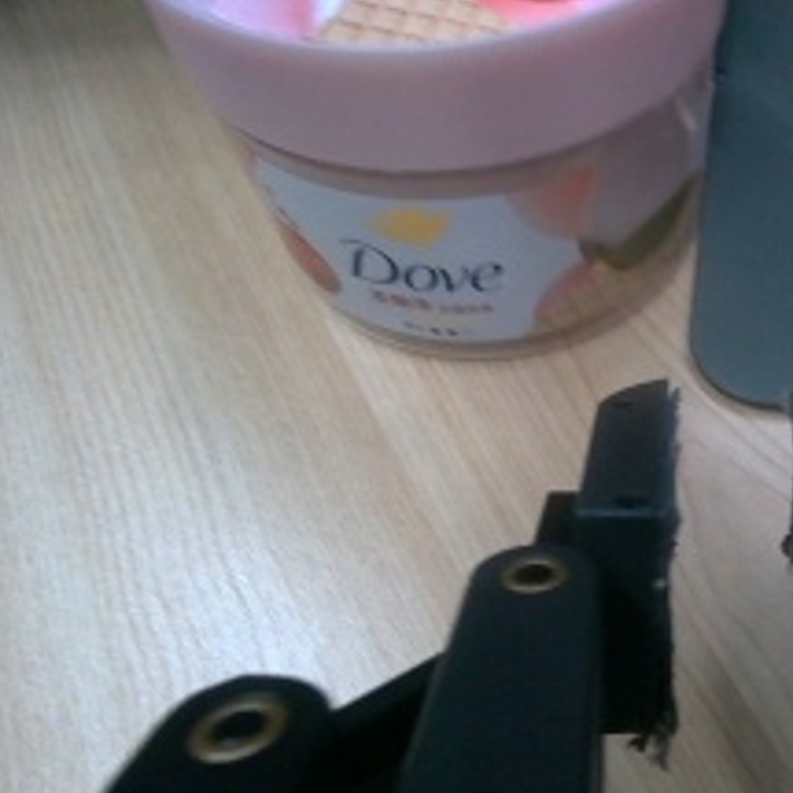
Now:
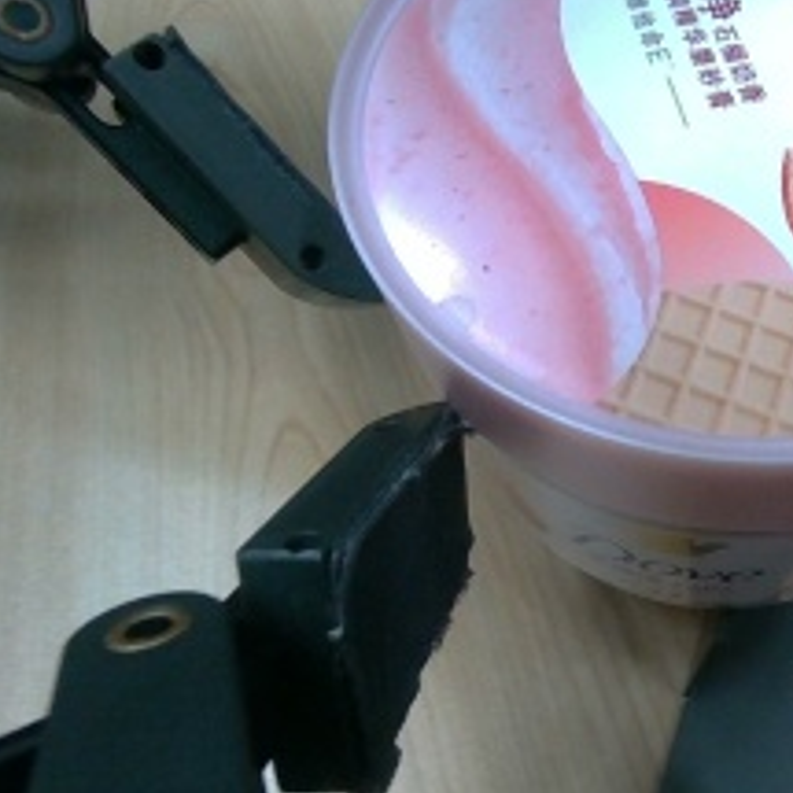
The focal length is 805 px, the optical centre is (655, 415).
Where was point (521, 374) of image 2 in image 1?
moved
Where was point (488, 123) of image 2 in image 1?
out of view
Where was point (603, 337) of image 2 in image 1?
moved
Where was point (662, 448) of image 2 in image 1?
moved
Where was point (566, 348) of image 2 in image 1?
moved
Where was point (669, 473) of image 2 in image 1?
moved
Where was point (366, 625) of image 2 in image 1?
on the gripper
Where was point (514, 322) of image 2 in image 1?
moved
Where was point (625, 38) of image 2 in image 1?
out of view
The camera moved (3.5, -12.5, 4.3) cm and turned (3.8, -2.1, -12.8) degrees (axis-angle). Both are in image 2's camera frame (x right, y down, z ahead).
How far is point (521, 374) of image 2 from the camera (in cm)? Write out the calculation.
Same point in image 1: it moved, so can't triangulate
Depth by eye ≈ 6.7 cm
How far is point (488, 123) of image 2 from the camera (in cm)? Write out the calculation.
Same point in image 1: out of view, so can't triangulate
Depth by eye ≈ 7.6 cm
